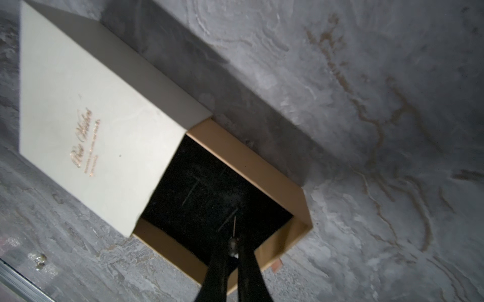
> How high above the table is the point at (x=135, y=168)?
Its height is 36 mm.
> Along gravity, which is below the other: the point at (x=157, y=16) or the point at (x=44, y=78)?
It's the point at (x=157, y=16).
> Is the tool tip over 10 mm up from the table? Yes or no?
yes
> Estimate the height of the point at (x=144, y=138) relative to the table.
Its height is 36 mm.
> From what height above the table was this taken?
It's 103 mm up.
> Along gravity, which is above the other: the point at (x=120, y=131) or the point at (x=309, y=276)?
It's the point at (x=120, y=131).
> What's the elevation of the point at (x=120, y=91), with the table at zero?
It's 36 mm up.
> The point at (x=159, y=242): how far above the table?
Its height is 27 mm.
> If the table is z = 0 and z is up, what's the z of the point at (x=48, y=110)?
Its height is 36 mm.
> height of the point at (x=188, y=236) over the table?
Its height is 20 mm.
